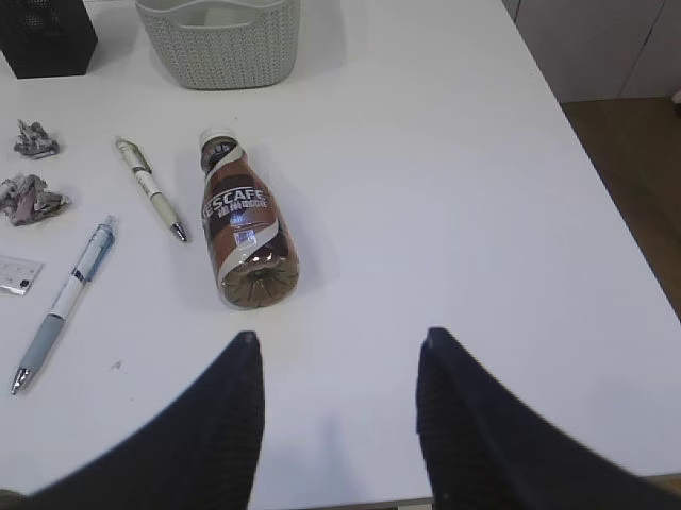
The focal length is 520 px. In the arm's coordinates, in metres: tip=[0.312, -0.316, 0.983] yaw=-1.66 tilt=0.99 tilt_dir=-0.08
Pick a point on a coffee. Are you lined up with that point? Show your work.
Coffee: pixel (243, 220)
Going straight down, the gripper lands at: (335, 480)
Gap right in the image: about -0.061 m
Gap up in the image: about 0.157 m
Image right, in the arm's axes = (cos(yaw), sin(yaw)) = (cos(-1.66), sin(-1.66)) = (-0.089, -0.996)
Image up, in the arm's axes = (-sin(yaw), cos(yaw)) = (0.996, -0.089)
Move = gap right * image right + gap up * image up = -0.061 * (-0.089, -0.996) + 0.157 * (0.996, -0.089) = (0.162, 0.047) m
New position = tip + move = (0.312, -0.316) + (0.162, 0.047) = (0.474, -0.269) m
Length of the move = sqrt(0.162^2 + 0.047^2) = 0.169 m
Lined up (within 0.02 m)? 0.169 >= 0.02, so no
